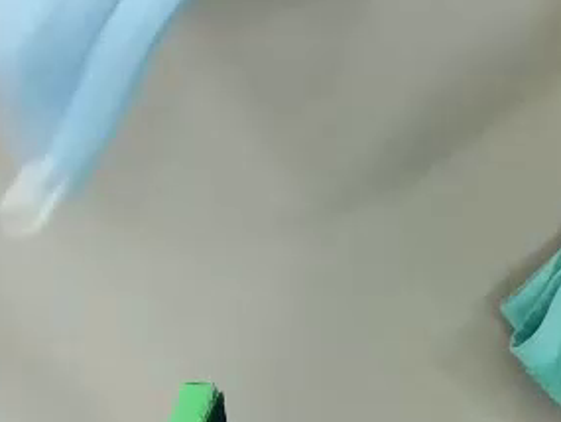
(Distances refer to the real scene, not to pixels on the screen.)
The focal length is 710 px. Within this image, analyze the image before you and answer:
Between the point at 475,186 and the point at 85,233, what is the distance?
25.8 centimetres

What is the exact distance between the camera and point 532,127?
459 millimetres

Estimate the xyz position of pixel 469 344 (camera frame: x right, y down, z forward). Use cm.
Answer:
(11.7, 8.4, 43.4)

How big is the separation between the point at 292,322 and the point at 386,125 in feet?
0.466

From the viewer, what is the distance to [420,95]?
1.535ft

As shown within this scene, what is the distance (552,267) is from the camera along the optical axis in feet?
1.419

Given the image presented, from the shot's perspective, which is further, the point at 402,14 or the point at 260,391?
the point at 402,14

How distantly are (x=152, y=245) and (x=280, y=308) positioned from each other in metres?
0.092

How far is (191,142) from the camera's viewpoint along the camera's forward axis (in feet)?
1.545

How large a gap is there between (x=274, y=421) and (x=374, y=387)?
2.60 inches

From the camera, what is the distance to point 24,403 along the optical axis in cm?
44.5

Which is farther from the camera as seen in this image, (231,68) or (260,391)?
(231,68)

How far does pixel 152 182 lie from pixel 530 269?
25.3cm

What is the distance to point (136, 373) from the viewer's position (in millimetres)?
444

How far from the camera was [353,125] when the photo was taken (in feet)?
1.532

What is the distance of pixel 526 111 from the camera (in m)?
0.462

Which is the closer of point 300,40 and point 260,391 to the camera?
point 260,391

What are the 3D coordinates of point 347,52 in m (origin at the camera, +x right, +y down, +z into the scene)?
(0.044, -0.107, 0.477)

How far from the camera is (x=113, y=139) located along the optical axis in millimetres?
475

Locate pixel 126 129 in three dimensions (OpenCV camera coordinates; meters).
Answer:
(-0.105, -0.054, 0.476)

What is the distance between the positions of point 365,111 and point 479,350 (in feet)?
0.564
